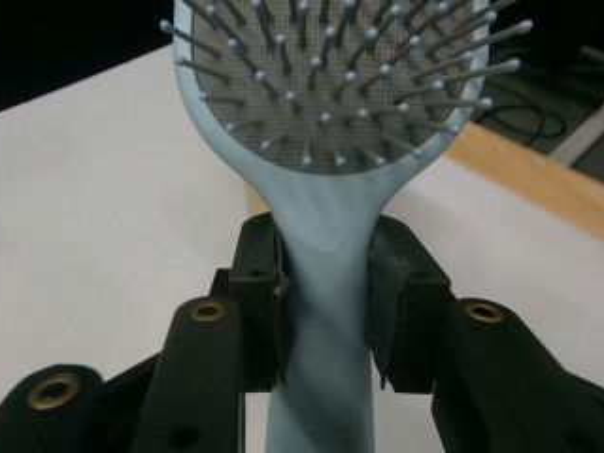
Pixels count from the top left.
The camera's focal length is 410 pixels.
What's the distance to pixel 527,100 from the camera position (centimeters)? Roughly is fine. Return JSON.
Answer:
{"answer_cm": 163}
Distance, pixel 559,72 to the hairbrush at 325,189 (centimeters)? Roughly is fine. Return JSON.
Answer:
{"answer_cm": 210}
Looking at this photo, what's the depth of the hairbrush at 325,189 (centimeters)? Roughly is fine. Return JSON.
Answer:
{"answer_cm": 8}
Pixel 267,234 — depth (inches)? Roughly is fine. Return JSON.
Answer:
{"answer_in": 3}
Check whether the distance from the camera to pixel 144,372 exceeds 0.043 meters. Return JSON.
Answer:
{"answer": true}
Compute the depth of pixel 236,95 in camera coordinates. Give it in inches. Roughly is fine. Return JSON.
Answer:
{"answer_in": 3}
